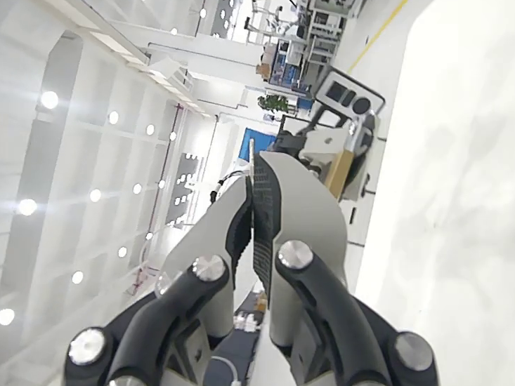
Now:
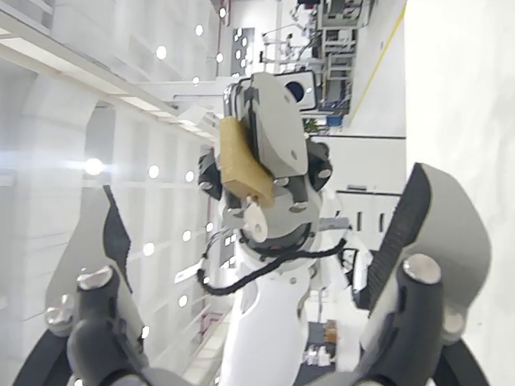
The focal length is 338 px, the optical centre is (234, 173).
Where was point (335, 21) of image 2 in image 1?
[327, 5]
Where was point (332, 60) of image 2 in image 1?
[316, 43]
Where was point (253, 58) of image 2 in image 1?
[237, 22]
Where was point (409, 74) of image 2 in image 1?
[398, 87]
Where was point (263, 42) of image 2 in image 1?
[251, 8]
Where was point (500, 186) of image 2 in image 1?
[461, 208]
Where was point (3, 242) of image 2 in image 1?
out of view
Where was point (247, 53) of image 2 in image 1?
[232, 15]
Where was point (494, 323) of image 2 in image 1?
[430, 315]
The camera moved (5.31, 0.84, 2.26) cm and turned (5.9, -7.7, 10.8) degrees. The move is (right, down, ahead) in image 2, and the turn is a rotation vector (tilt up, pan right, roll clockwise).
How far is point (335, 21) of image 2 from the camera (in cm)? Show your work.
Same point in image 1: (327, 5)
Lens distortion: small
With the camera's turn undone = (327, 5) rotated by (-5.9, 7.7, -10.8) degrees = (342, 22)
Disparity in x = 342 - 335 = 7 px, too small to triangulate
Estimated depth ≈ 452.3 cm
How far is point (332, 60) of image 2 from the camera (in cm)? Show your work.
Same point in image 1: (316, 43)
Lens distortion: small
With the camera's turn undone = (316, 43) rotated by (-5.9, 7.7, -10.8) degrees = (339, 60)
Disparity in x = 339 - 332 = 7 px, too small to triangulate
Estimated depth ≈ 522.5 cm
